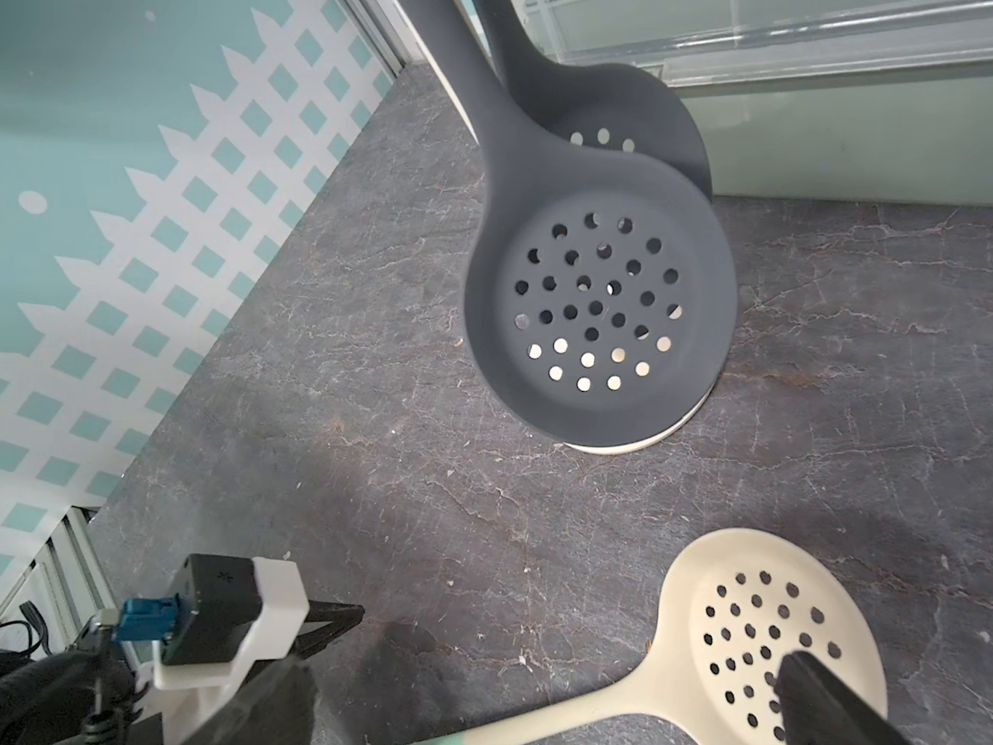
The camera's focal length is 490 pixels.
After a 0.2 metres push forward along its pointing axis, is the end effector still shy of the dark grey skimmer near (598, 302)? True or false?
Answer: false
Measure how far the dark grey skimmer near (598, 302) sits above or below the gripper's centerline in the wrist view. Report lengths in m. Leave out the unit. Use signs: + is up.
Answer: 0.041
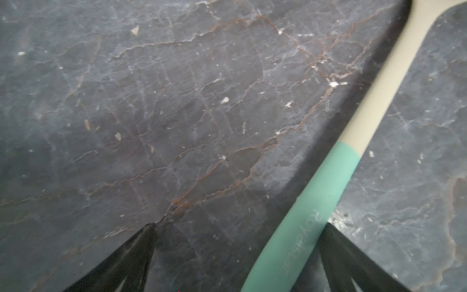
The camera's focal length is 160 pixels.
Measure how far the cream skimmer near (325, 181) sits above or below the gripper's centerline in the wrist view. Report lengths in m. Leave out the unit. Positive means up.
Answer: 0.029
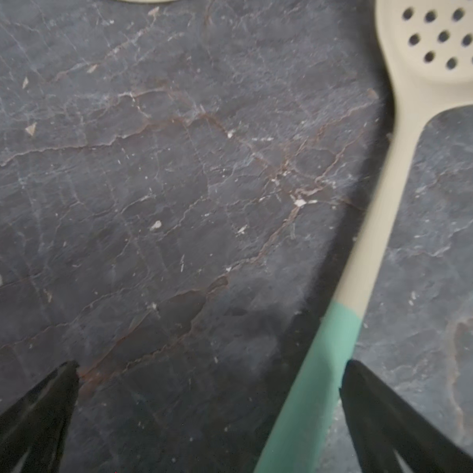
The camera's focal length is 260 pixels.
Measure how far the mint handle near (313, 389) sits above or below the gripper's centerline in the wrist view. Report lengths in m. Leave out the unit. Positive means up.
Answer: -0.004
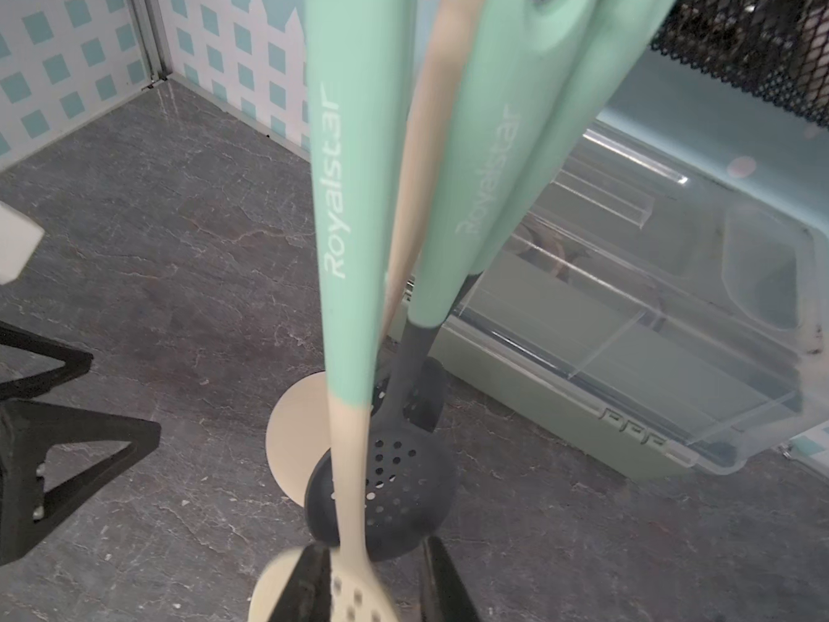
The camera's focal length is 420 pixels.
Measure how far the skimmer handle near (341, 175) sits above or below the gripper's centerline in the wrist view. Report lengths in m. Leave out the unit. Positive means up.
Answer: 0.079
